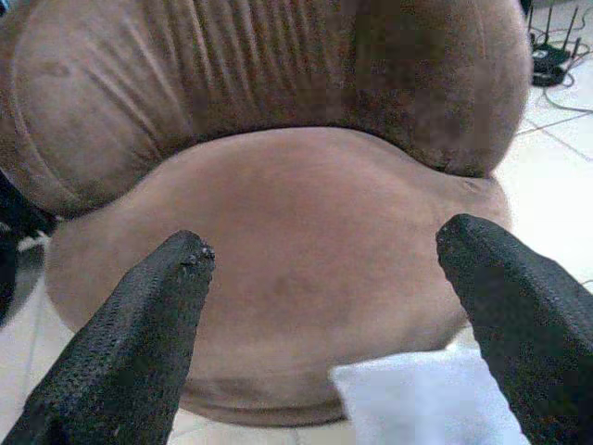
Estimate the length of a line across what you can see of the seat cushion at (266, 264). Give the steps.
Real span ~ 58.5 cm
Edges: (212, 417), (316, 128)
Apparent span = sqrt((316 - 212)**2 + (417 - 128)**2) = 307 px
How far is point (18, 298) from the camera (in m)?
1.049
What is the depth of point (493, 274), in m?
0.080
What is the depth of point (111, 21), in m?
0.655
